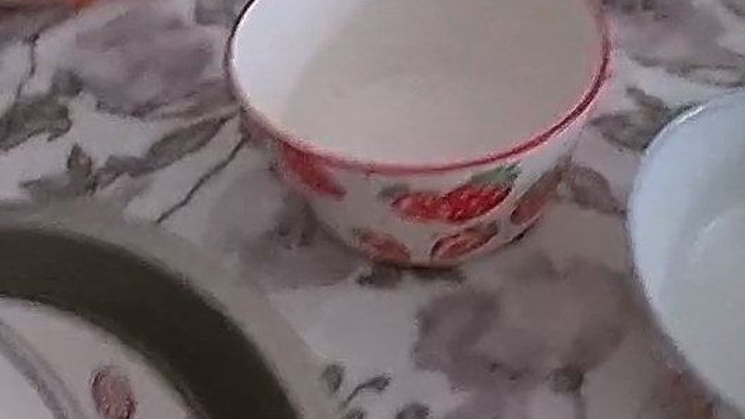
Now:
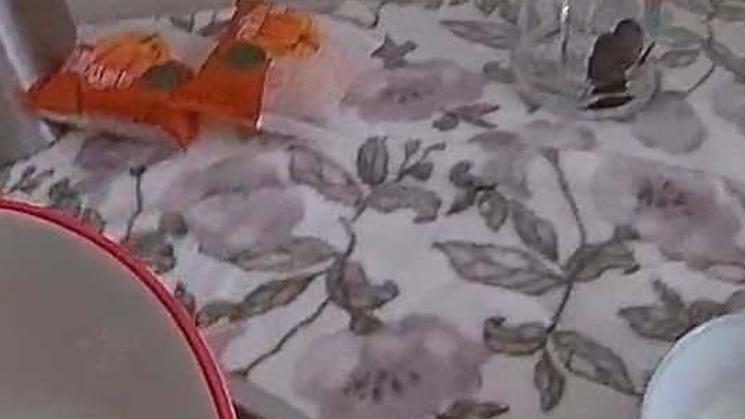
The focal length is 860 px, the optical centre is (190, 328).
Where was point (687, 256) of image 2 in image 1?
[664, 60]
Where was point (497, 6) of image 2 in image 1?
out of view
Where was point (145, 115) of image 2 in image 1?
out of view
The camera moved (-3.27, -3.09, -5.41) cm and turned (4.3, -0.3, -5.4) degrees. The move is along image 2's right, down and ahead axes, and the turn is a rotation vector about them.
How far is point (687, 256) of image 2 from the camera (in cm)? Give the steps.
Same point in image 1: (664, 60)
Lens distortion: too large to triangulate
Estimated depth ≈ 33.9 cm
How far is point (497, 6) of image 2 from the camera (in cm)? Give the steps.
Same point in image 1: out of view, so can't triangulate
Estimated depth ≈ 48.5 cm
